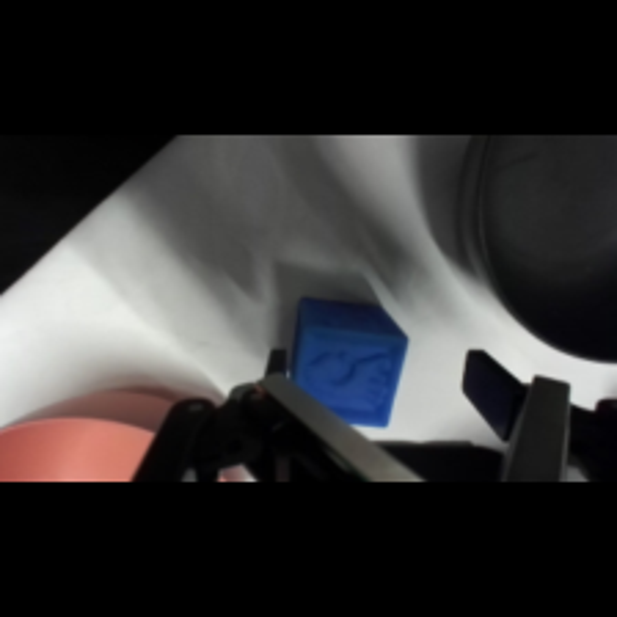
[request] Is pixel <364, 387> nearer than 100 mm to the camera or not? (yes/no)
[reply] No
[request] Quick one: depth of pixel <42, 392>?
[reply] 217 mm, roughly.
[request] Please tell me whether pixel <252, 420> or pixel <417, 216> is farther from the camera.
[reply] Pixel <417, 216>, by depth.
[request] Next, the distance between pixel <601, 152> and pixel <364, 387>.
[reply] Roughly 184 mm in a straight line.
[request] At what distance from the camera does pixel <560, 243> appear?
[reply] It's 196 mm away.
